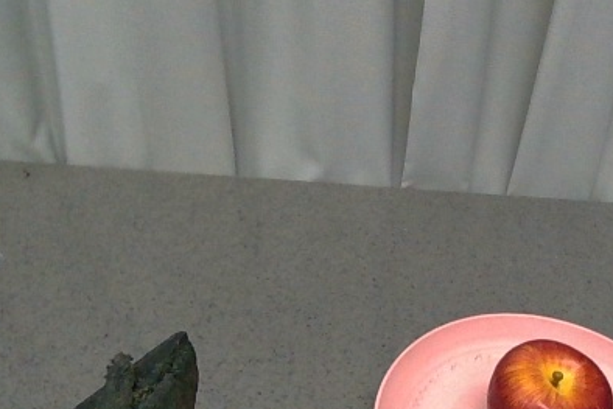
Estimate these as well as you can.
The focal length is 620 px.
Hey, is the apple at column 549, row 405 within 200 millimeters of your fingertips right now?
no
